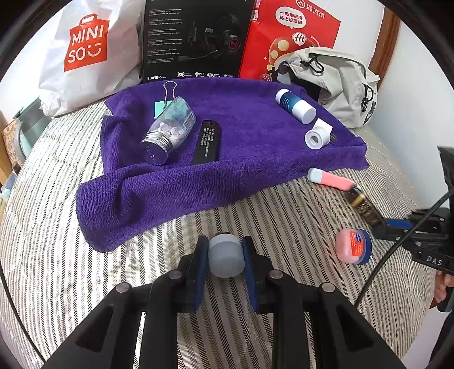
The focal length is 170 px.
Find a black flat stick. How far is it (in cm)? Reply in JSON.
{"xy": [207, 142], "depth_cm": 17.0}
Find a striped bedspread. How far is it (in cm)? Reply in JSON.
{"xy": [284, 216], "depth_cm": 15.1}
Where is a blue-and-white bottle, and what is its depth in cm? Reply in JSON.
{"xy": [295, 106], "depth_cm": 24.4}
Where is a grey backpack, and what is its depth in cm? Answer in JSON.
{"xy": [340, 82], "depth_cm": 24.4}
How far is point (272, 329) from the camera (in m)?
0.093
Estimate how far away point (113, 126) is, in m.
0.137
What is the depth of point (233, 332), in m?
0.091
